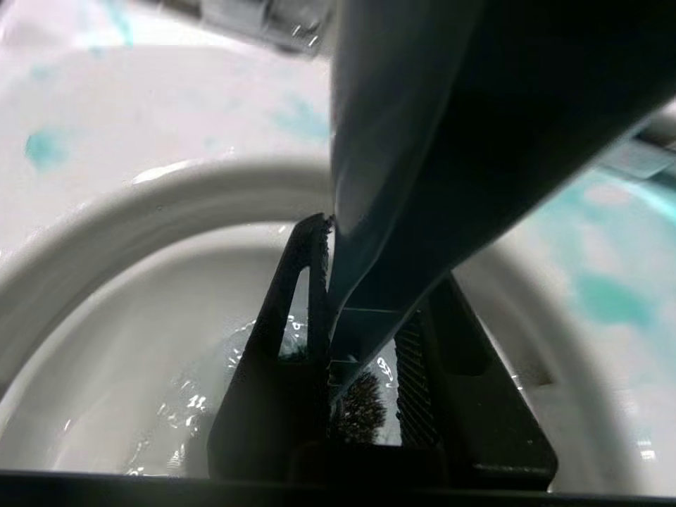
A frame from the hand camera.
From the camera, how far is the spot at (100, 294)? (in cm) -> 23.9 centimeters
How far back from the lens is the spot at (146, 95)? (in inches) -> 8.8 inches
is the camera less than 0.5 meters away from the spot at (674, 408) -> yes
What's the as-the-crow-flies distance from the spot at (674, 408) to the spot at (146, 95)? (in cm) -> 30.2 centimeters
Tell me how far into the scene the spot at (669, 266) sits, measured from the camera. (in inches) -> 9.9 inches
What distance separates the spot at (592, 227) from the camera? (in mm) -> 249 millimeters
